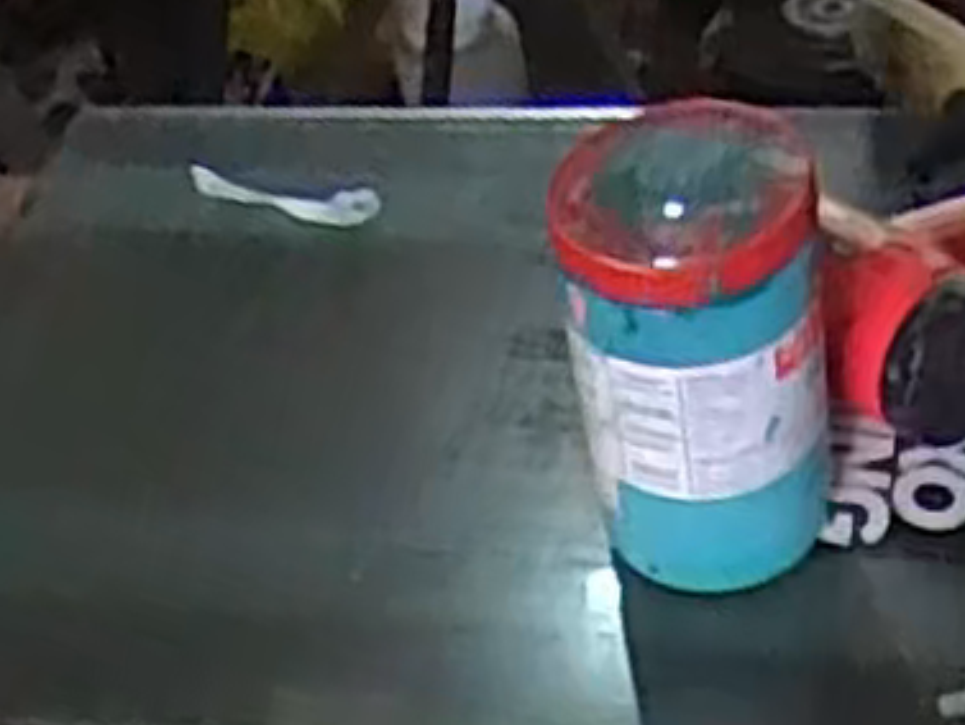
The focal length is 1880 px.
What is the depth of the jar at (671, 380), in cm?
70.9
